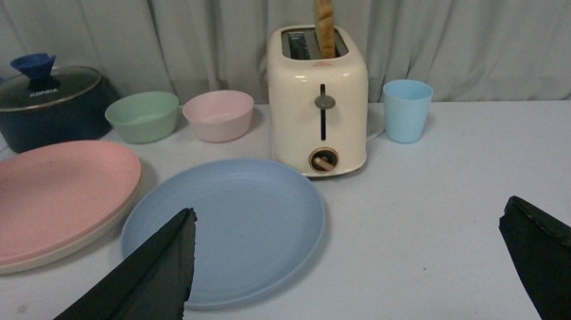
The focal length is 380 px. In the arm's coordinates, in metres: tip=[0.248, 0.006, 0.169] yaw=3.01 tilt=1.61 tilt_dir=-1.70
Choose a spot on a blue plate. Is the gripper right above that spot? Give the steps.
Blue plate: pixel (228, 227)
Where the gripper would land: below the image
Offset right in the image ≈ -0.104 m
Offset up in the image ≈ 0.263 m
Image right, in the arm's axes = (cos(yaw), sin(yaw)) = (cos(3.01), sin(3.01)) = (-0.991, 0.131)
Image up, in the arm's axes = (-sin(yaw), cos(yaw)) = (-0.131, -0.991)
Move = offset right × image right + offset up × image up = -0.104 × (-0.991, 0.131) + 0.263 × (-0.131, -0.991) = (0.069, -0.274) m
New position = tip + move = (0.248, 0.006) + (0.069, -0.274) = (0.317, -0.268) m
Length of the move = √(0.069² + (-0.274)²) = 0.283 m
Lined up (within 0.02 m)? 0.283 ≥ 0.02, so no
